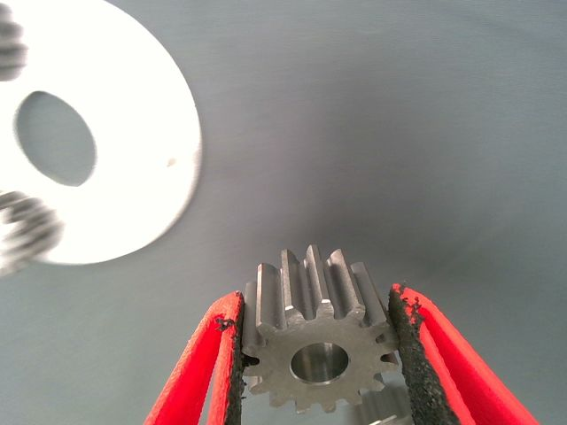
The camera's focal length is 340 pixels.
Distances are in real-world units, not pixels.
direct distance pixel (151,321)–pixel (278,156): 14 cm
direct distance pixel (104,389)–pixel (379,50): 28 cm
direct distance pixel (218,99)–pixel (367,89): 8 cm
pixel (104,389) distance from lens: 24 cm
